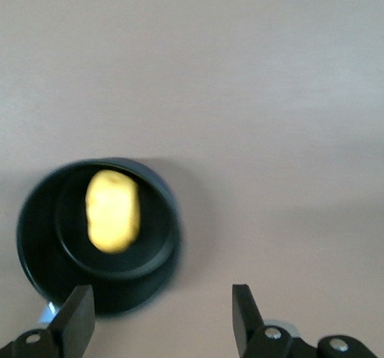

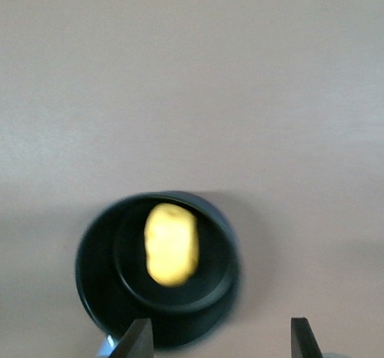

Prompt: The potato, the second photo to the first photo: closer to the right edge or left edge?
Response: Left edge

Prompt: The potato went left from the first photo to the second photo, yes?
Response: No

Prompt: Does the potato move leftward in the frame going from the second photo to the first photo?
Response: Yes

